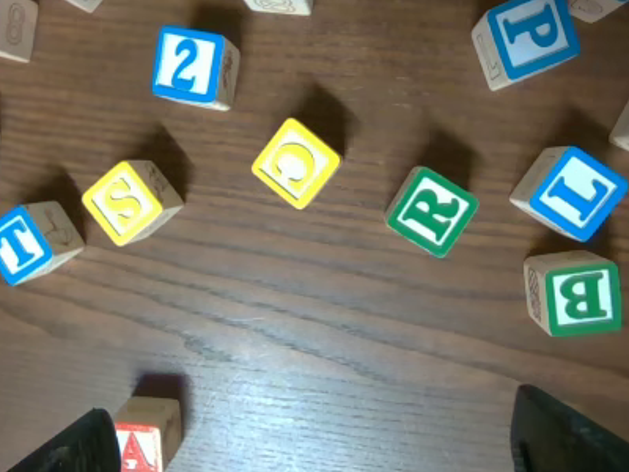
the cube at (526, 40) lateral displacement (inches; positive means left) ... -3.6
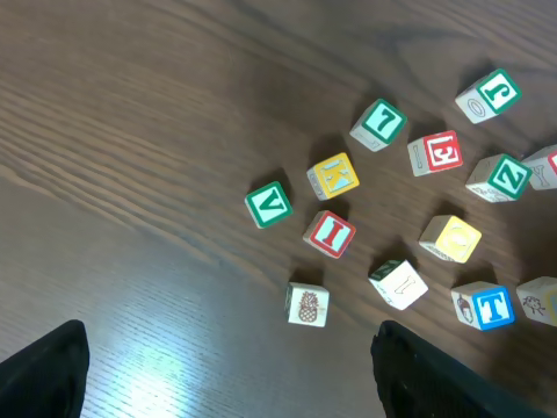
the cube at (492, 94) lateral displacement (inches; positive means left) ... -8.8
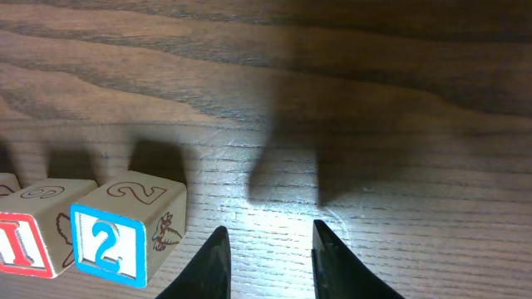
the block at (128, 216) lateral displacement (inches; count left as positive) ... +1.8
